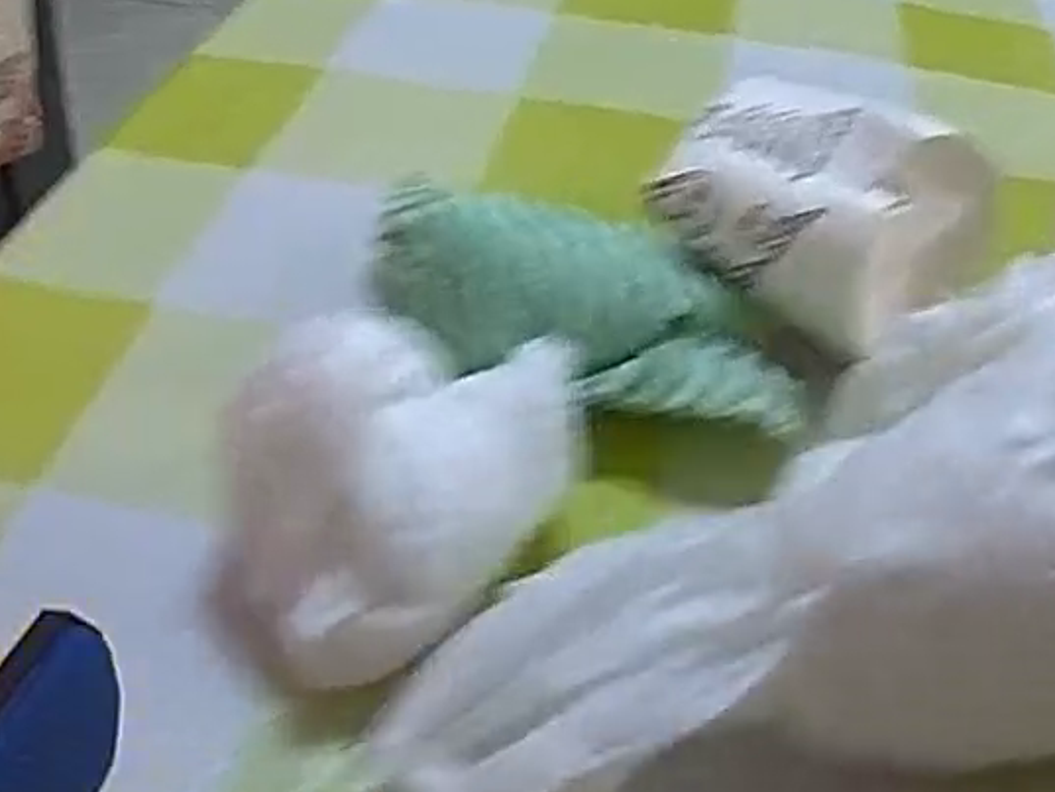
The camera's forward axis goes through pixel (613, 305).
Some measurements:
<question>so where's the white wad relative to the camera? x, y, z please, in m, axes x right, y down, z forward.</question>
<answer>(-0.033, 0.029, 0.172)</answer>
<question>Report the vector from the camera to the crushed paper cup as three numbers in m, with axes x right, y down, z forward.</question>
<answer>(0.038, -0.013, 0.226)</answer>
